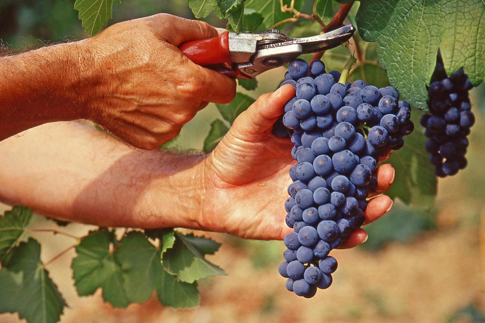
How far is the bunch of grapes at (333, 164) away from the pruning shears at (257, 49)? (in meters)
around 0.128 m

Find out if the spot at pixel (179, 191) is farther than 1 m from the camera
True or false?
false

What distance is the pruning shears from the camera at? (in meters)
around 0.536 m

